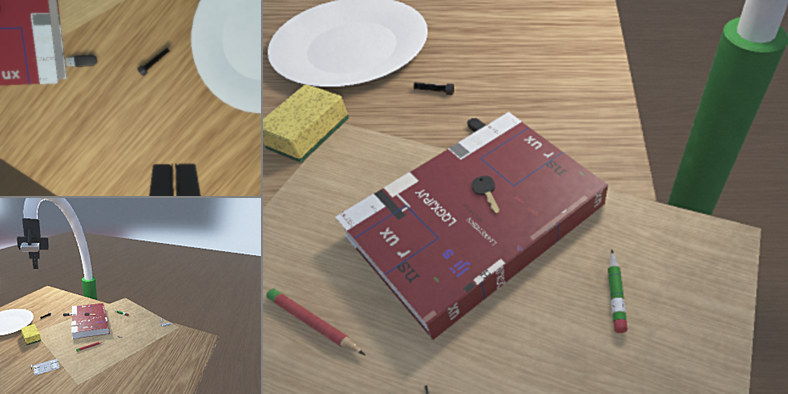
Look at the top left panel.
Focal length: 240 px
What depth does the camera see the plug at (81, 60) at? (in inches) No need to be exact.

14 in.

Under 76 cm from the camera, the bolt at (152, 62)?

Yes.

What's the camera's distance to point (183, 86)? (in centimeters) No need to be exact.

35 cm.

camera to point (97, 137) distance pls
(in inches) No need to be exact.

15 in.

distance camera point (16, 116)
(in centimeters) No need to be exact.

39 cm.

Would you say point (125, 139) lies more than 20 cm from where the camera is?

Yes.

